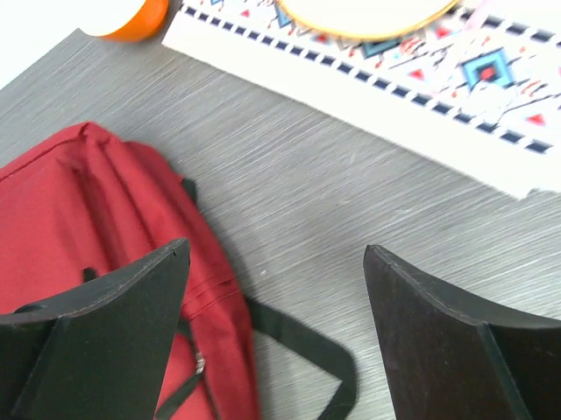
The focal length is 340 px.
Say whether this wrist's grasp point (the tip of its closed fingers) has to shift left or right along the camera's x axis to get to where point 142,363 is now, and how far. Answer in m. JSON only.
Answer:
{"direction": "left", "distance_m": 0.039}

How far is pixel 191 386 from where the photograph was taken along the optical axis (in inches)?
9.89

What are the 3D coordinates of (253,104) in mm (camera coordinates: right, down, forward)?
(-28, -104, 339)

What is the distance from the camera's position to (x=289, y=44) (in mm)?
332

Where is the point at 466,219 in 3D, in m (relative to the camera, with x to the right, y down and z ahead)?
(0.139, 0.007, 0.255)

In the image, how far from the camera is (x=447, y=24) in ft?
0.921

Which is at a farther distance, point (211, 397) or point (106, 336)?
point (211, 397)

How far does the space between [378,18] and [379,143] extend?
0.354 ft

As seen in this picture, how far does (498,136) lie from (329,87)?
143 millimetres

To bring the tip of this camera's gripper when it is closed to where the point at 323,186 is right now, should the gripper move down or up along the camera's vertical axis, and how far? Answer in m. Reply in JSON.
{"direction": "up", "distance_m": 0.038}

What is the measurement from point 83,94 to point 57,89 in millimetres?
56

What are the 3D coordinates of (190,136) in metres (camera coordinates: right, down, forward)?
(-0.096, -0.077, 0.361)

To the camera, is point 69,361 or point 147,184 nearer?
point 69,361

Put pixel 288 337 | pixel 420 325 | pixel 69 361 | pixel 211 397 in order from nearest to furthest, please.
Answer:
pixel 69 361, pixel 420 325, pixel 211 397, pixel 288 337

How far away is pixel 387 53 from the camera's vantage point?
29.5cm

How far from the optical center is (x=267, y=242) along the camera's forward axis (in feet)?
1.019

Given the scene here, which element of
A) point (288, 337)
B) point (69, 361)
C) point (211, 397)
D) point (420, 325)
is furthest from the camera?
point (288, 337)

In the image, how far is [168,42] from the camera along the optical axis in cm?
39.0

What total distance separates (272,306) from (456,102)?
0.226 m

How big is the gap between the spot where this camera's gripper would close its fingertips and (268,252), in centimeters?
16.1

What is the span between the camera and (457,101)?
0.269 m

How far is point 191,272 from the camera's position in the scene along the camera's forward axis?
267 mm

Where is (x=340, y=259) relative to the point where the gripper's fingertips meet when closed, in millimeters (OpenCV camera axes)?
(51, 23, 135)

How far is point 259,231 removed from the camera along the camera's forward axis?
31.5 centimetres

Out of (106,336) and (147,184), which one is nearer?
(106,336)

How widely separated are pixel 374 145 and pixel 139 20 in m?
0.281

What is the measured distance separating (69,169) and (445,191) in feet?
1.043
